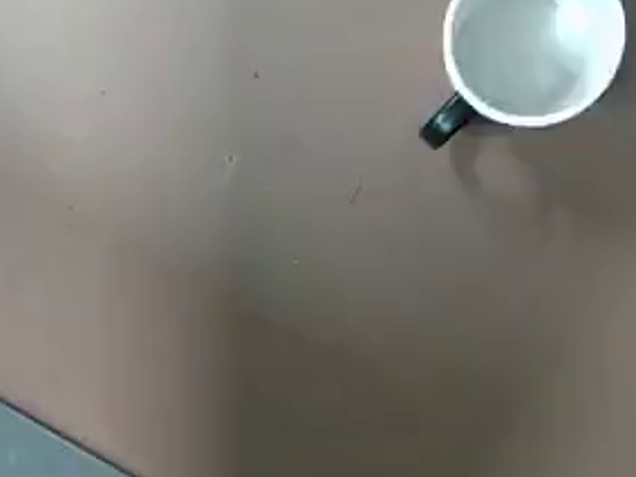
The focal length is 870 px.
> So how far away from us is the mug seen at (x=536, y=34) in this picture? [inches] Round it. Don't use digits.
twenty-one inches
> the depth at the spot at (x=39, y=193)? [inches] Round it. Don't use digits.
twenty-three inches
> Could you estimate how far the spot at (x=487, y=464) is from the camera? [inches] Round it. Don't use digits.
twenty-three inches
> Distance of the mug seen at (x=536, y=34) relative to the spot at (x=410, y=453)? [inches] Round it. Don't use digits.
eleven inches
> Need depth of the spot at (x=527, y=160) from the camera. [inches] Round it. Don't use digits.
twenty-two inches
